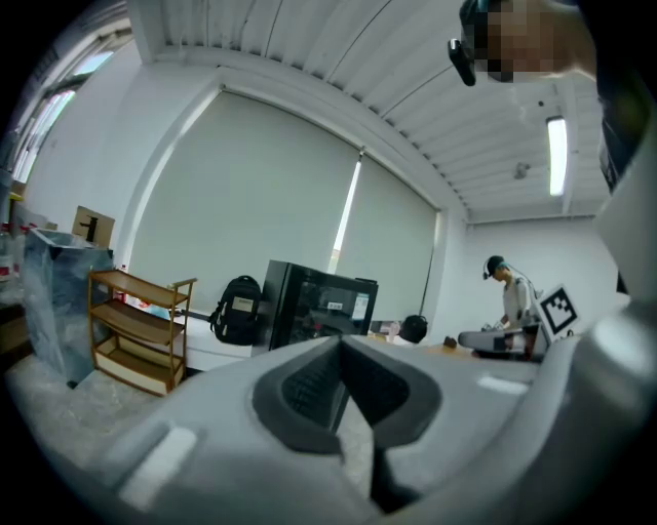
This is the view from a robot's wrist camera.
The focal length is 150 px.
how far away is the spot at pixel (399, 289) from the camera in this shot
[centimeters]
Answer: About 184.7cm
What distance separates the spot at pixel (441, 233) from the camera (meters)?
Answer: About 2.110m
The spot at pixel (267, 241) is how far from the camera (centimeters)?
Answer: About 117.5cm
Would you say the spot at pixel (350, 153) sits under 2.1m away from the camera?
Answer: Yes
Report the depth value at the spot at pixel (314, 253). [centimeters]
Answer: About 136.1cm
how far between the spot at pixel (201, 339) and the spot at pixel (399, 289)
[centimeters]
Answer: About 203.9cm
